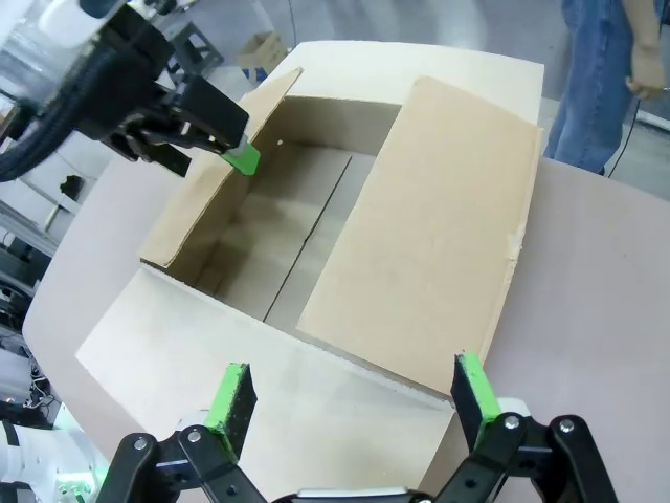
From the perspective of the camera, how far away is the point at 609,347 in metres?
0.290

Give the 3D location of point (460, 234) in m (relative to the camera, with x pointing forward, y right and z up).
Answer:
(0.259, 0.088, 0.018)

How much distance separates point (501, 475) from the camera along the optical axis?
7.3 cm

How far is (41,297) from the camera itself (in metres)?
0.588

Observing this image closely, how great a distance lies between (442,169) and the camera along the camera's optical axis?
27.4 cm

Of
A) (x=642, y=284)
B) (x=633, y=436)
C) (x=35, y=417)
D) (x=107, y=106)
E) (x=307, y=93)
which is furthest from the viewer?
(x=35, y=417)

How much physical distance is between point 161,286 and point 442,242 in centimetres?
26.8

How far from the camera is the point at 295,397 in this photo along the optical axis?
26.3 cm

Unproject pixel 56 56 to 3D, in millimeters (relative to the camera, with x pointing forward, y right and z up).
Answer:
(148, -156, 114)

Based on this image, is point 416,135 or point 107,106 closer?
point 107,106

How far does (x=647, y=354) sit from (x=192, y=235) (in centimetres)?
51.4

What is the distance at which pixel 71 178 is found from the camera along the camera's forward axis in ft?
7.055

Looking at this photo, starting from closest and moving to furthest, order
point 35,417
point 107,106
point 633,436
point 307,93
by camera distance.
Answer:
point 107,106, point 633,436, point 307,93, point 35,417

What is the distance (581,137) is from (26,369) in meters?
2.668

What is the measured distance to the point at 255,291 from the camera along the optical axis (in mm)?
432

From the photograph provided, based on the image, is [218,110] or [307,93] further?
[307,93]

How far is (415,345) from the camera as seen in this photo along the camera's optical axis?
0.236 m

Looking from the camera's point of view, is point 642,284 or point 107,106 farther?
point 642,284

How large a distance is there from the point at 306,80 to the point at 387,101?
4.80 inches

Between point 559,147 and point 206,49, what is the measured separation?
2.205 metres

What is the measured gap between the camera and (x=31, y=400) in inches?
60.23

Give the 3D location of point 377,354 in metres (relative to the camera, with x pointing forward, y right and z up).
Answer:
(0.234, 0.026, -0.060)

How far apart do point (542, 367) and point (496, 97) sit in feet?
0.867
